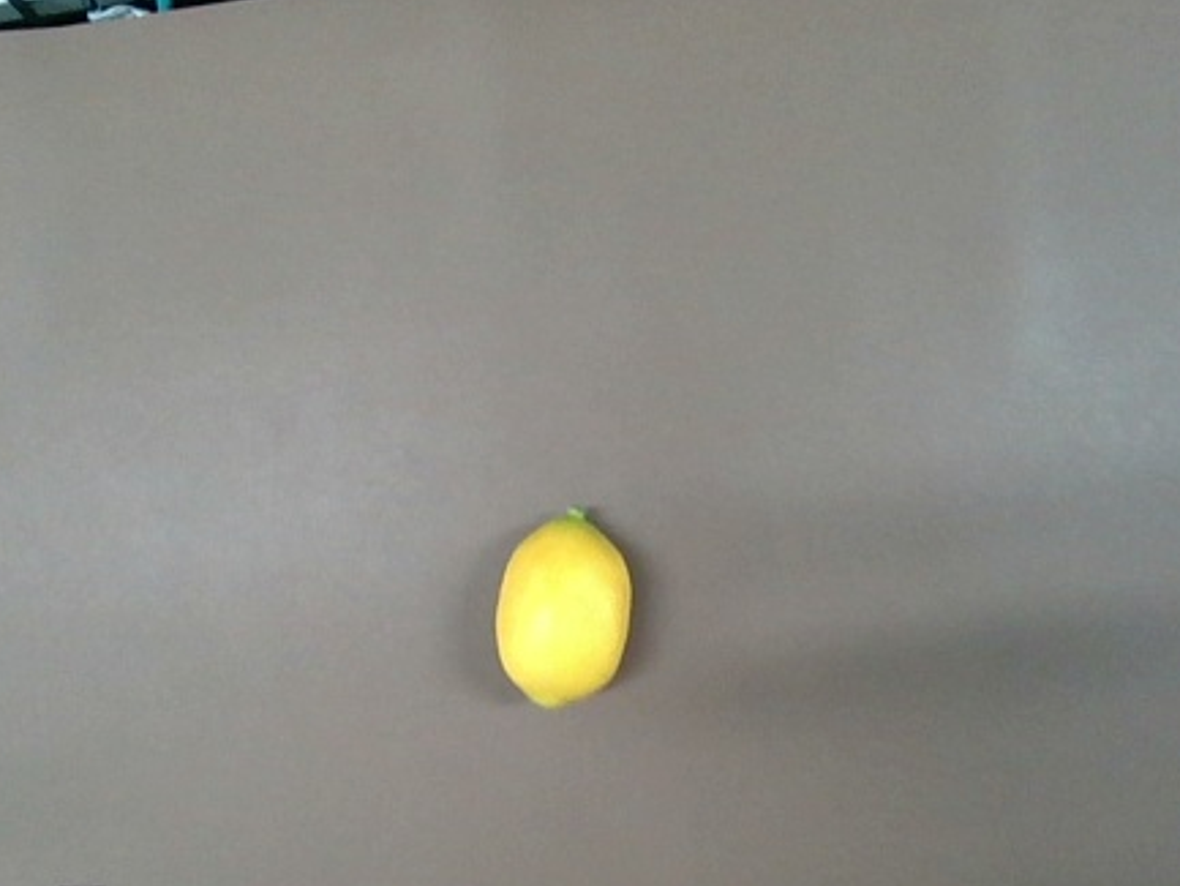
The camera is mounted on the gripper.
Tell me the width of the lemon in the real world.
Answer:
6.4 cm
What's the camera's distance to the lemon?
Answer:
48.3 cm
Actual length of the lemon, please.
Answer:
9.0 cm
